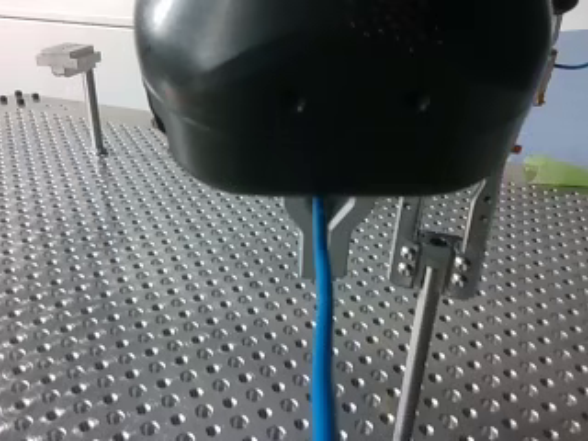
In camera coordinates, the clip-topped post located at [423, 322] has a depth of 217 mm.
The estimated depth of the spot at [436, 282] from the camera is 209 mm.
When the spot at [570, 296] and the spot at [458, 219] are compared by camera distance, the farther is the spot at [458, 219].
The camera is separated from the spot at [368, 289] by 395 mm.
